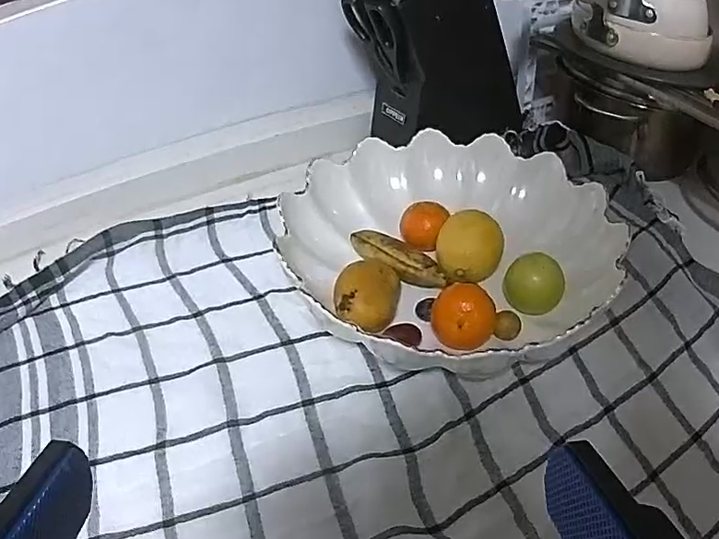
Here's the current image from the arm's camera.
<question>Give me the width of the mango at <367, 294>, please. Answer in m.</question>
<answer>roughly 0.048 m</answer>
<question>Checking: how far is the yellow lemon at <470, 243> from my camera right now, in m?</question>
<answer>roughly 0.436 m</answer>
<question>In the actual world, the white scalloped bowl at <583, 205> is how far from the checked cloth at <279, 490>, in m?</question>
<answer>roughly 0.346 m</answer>
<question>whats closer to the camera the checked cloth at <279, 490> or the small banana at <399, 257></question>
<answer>the checked cloth</answer>
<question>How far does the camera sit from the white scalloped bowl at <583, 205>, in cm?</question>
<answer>roughly 45.7 cm</answer>
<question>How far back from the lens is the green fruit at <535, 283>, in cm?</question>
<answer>roughly 41.0 cm</answer>
